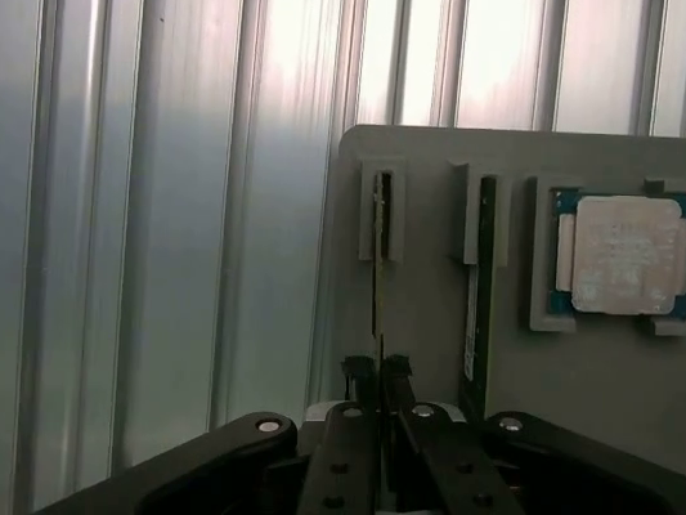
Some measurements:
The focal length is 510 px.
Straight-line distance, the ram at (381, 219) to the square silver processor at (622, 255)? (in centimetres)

Roughly 8.9 cm

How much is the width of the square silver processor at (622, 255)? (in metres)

Roughly 0.040 m

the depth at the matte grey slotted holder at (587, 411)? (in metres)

Roughly 0.196 m

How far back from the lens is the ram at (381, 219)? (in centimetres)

Roughly 17.3 cm

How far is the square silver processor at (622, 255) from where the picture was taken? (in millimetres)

Roughly 182 mm

